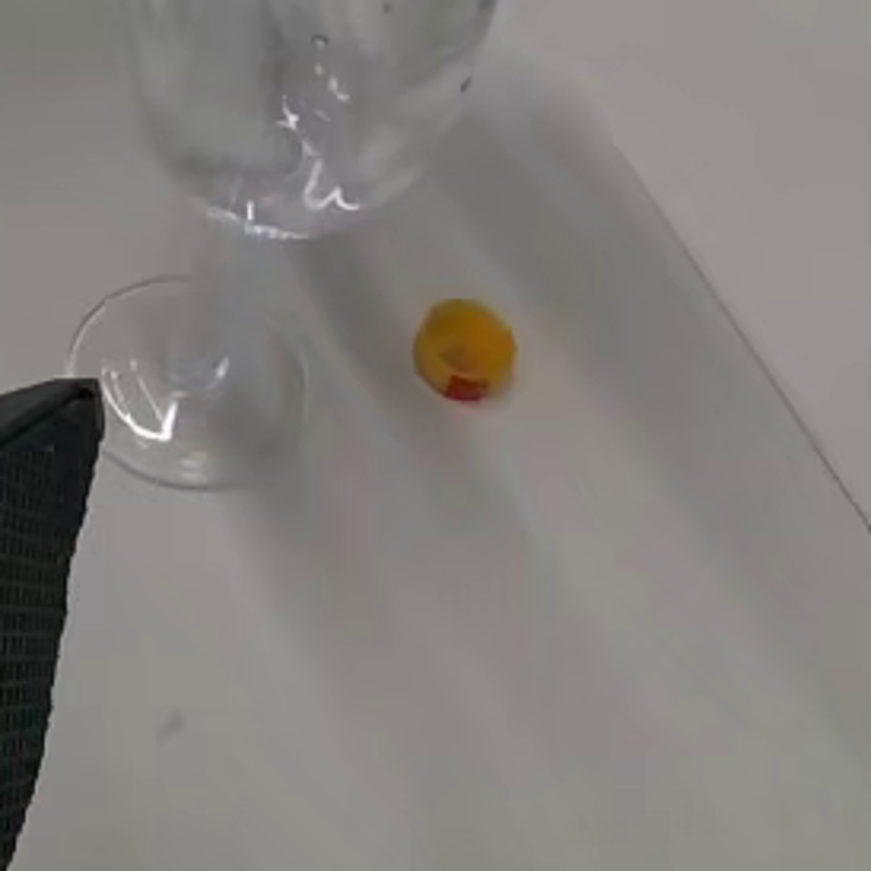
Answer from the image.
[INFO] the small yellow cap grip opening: 1.2 inches
